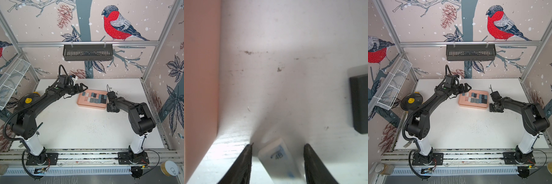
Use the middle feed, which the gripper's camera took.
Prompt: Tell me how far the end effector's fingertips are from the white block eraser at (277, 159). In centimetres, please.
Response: 0.7 centimetres in a straight line.

